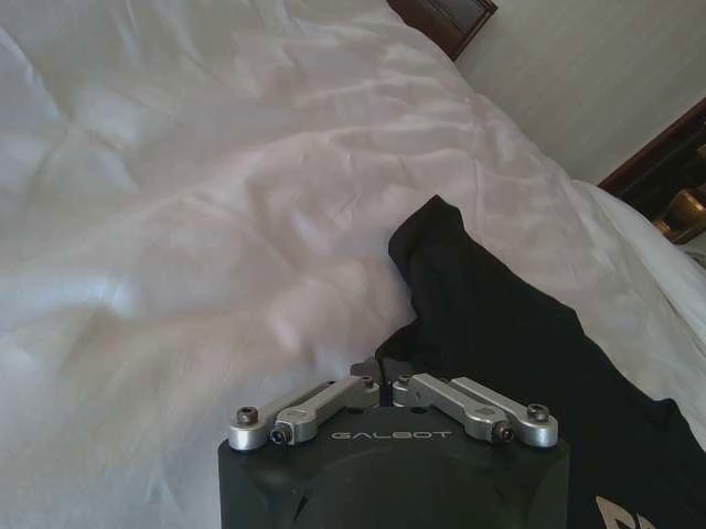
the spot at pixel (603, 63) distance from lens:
10 ft
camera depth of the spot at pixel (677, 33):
9 ft
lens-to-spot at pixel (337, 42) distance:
2 ft
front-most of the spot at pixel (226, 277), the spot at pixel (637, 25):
the spot at pixel (226, 277)
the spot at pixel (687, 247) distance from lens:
7 ft
